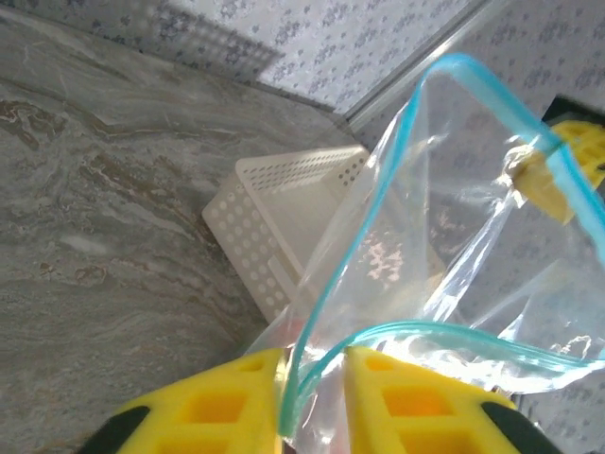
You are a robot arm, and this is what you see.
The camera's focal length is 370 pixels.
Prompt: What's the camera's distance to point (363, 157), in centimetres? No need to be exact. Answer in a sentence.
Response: The z-distance from the camera to point (363, 157) is 62 cm.

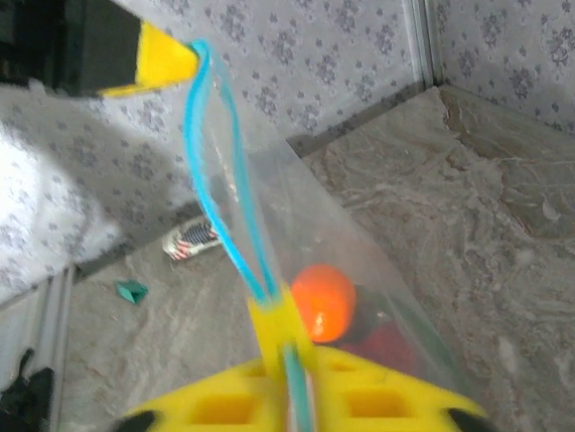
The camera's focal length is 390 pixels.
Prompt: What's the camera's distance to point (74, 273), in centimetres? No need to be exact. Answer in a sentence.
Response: The z-distance from the camera to point (74, 273) is 68 cm.

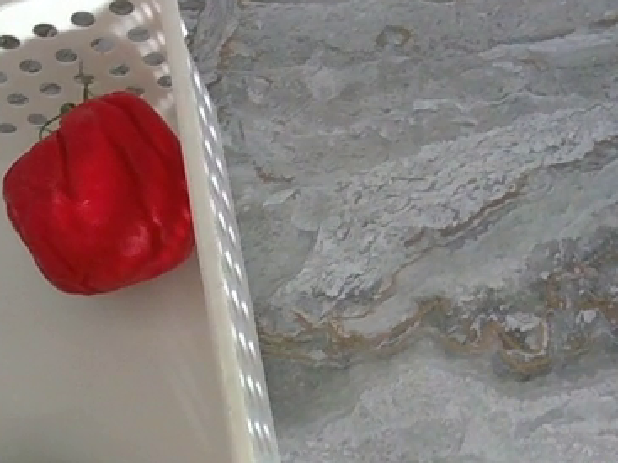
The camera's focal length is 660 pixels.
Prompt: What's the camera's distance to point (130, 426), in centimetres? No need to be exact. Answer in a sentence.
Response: The z-distance from the camera to point (130, 426) is 25 cm.

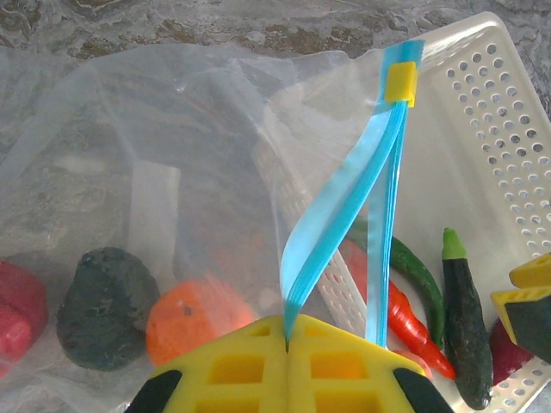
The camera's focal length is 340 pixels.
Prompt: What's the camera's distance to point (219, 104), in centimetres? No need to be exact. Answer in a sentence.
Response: The z-distance from the camera to point (219, 104) is 29 cm.

